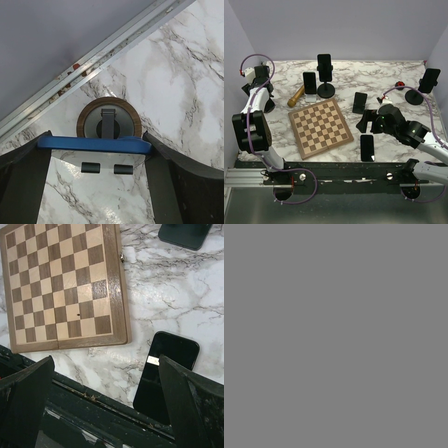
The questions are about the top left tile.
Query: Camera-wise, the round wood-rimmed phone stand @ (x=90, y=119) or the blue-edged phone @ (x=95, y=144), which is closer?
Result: blue-edged phone
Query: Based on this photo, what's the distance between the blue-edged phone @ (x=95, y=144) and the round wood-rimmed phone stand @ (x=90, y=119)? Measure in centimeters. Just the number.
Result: 16
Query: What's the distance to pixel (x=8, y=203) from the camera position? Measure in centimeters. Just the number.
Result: 8
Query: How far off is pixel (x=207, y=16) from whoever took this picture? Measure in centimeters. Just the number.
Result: 27
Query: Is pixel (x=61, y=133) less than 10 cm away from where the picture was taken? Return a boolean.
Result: false
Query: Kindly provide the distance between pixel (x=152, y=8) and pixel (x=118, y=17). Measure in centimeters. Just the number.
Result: 7
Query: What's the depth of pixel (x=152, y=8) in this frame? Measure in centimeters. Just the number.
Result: 29
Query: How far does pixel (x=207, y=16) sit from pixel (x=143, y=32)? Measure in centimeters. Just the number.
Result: 9
